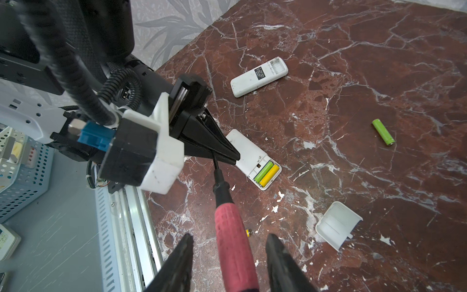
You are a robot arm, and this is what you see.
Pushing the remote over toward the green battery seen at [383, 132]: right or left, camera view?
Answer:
right
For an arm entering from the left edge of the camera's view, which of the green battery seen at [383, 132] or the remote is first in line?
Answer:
the remote
